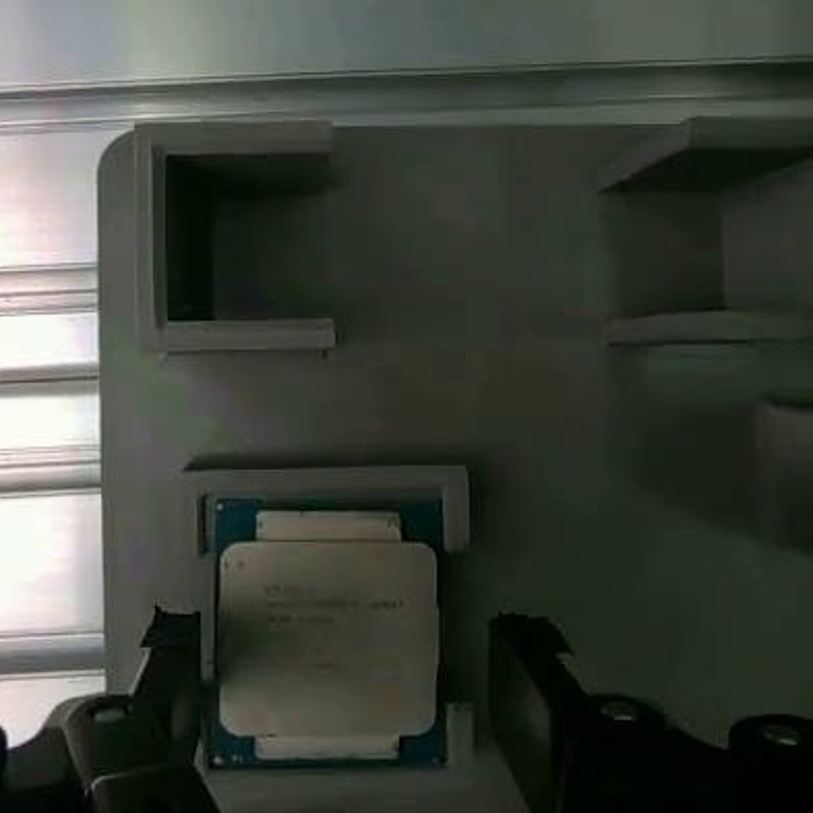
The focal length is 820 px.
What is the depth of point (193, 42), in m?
0.18
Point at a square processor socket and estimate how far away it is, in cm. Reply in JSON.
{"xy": [325, 621], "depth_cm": 16.1}
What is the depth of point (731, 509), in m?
0.18
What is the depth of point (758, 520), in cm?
17.8
